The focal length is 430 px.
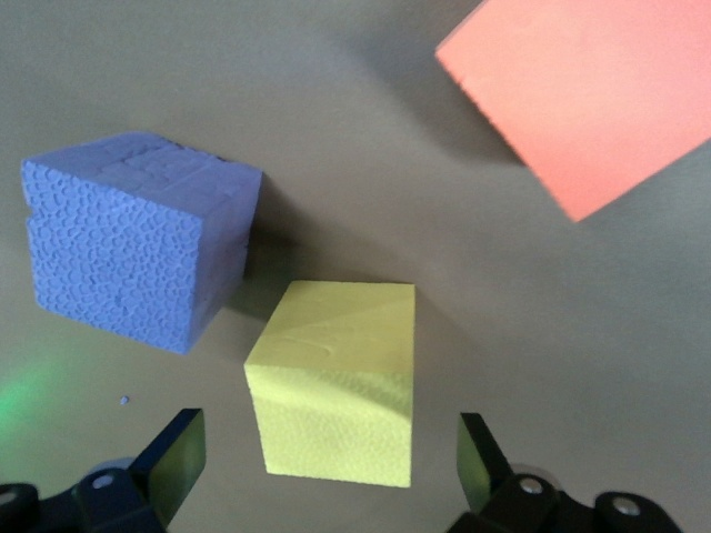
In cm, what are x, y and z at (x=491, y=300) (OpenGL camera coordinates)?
(6.1, -1.3, -19.9)

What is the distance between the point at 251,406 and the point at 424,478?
0.11 meters

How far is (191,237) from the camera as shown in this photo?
136 millimetres

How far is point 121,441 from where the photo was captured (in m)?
0.29

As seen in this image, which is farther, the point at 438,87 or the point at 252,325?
the point at 252,325

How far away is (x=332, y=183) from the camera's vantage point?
0.18 m

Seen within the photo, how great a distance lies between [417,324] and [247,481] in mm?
174

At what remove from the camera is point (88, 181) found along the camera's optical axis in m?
0.13

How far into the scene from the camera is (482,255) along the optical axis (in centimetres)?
18.9

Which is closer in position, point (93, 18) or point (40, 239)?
point (40, 239)

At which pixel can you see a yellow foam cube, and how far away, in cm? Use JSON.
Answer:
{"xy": [337, 382], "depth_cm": 15.1}

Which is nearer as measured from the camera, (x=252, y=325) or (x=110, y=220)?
(x=110, y=220)

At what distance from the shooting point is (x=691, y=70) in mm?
97

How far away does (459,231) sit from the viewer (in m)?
0.18

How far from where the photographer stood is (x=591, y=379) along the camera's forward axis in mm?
211

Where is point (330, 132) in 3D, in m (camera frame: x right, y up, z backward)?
(-0.012, 0.056, -0.174)

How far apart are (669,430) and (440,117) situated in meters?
0.20

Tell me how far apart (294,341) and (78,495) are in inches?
3.20
